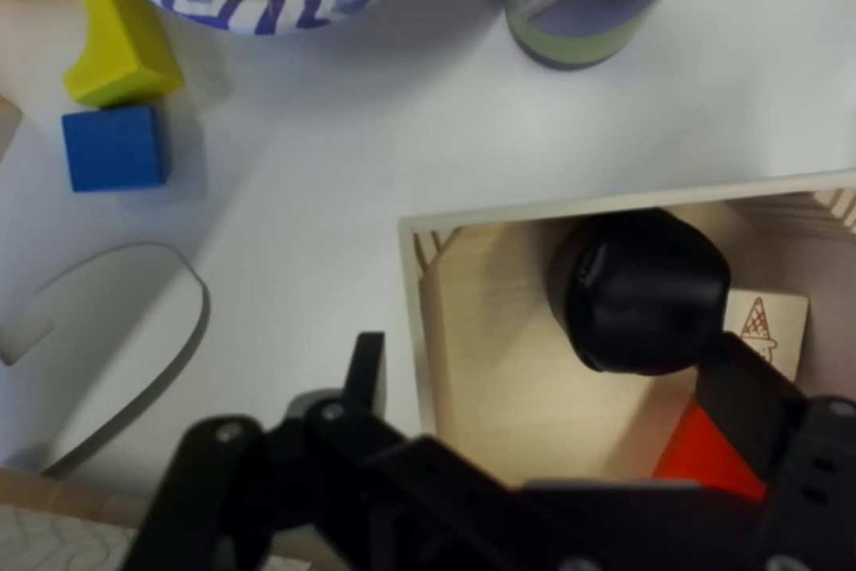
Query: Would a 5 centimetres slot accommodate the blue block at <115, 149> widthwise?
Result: Yep
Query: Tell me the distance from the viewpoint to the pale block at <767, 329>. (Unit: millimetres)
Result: 191 millimetres
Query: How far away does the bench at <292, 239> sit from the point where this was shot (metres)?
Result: 0.235 metres
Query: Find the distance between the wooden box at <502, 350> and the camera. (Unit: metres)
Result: 0.231 metres
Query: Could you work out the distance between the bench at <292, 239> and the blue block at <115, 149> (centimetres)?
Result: 7.2 centimetres
